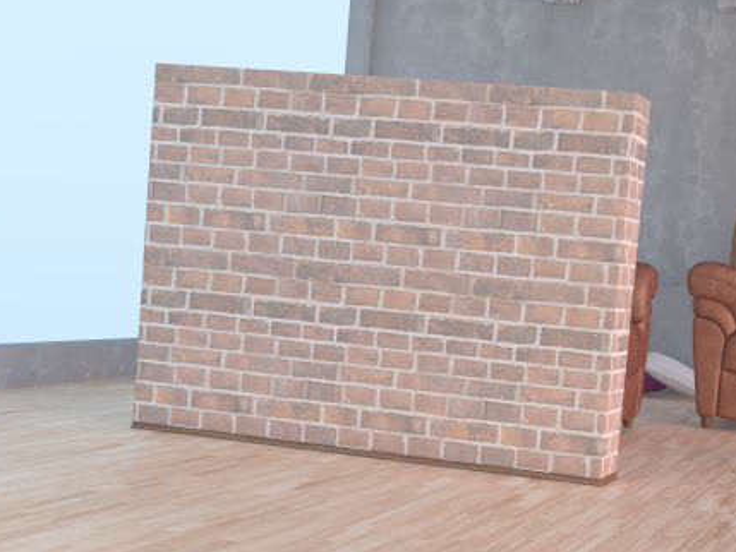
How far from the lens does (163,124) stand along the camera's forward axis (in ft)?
14.9

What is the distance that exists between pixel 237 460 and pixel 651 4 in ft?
14.6

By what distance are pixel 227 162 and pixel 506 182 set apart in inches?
32.7

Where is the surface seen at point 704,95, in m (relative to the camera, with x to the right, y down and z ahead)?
(1.68, -0.91, 7.58)

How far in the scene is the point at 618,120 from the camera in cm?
405

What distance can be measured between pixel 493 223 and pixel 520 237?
0.09 m

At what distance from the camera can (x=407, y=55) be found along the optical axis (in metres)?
8.16

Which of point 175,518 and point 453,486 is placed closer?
point 175,518

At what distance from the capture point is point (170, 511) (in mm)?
3224

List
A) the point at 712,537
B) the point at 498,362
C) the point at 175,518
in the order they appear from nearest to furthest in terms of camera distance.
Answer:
the point at 175,518
the point at 712,537
the point at 498,362

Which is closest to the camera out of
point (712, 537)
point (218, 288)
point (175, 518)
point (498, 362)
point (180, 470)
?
point (175, 518)

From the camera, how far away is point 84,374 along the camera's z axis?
5852 millimetres

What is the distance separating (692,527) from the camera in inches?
137

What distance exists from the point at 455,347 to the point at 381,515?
934 mm

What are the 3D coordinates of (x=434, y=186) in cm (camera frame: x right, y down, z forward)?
(19, -25, 423)

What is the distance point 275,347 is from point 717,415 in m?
2.19

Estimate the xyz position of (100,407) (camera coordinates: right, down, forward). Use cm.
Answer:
(-86, 43, 502)

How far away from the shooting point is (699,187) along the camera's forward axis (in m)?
7.58

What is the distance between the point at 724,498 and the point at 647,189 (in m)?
3.85

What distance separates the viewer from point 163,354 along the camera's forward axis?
4526mm

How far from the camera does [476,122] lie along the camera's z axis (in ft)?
13.8

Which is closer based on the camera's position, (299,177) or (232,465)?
(232,465)

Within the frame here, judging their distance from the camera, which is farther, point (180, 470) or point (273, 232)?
point (273, 232)
